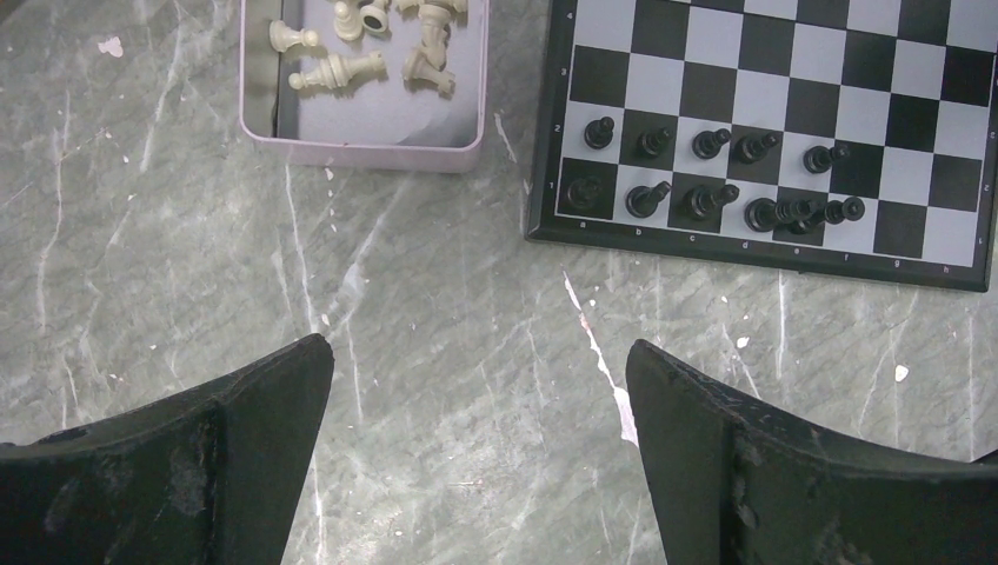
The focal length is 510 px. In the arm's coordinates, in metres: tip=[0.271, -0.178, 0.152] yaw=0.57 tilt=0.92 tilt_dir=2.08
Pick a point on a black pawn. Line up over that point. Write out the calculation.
Black pawn: at (643, 200)
Spot straight below the gripper: (466, 322)
Gap right in the picture ≈ 0.090 m
Gap up in the picture ≈ 0.067 m
Picture right, in the arm's axes = (cos(yaw), sin(yaw)) = (cos(0.57), sin(0.57)) = (0.842, 0.540)
Picture up, in the arm's axes = (-sin(yaw), cos(yaw)) = (-0.540, 0.842)
Move = gap right × picture right + gap up × picture up = 0.090 × (0.842, 0.540) + 0.067 × (-0.540, 0.842) = (0.040, 0.105) m
Target = tip + move = (0.271, -0.178) + (0.040, 0.105) = (0.311, -0.073) m
Length of the move = √(0.040² + 0.105²) = 0.112 m
Already lined up (within 0.02 m)? 0.112 ≥ 0.02, so no
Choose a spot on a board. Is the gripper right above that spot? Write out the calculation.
Board: at (860, 75)
Spot straight below the gripper: (466, 322)
Gap right in the picture ≈ 0.226 m
Gap up in the picture ≈ 0.147 m
Picture right, in the arm's axes = (cos(yaw), sin(yaw)) = (cos(0.57), sin(0.57)) = (0.842, 0.540)
Picture up, in the arm's axes = (-sin(yaw), cos(yaw)) = (-0.540, 0.842)
Move = gap right × picture right + gap up × picture up = 0.226 × (0.842, 0.540) + 0.147 × (-0.540, 0.842) = (0.111, 0.246) m
Target = tip + move = (0.271, -0.178) + (0.111, 0.246) = (0.382, 0.068) m
Length of the move = √(0.111² + 0.246²) = 0.270 m
Lined up (within 0.02 m)? 0.270 ≥ 0.02, so no
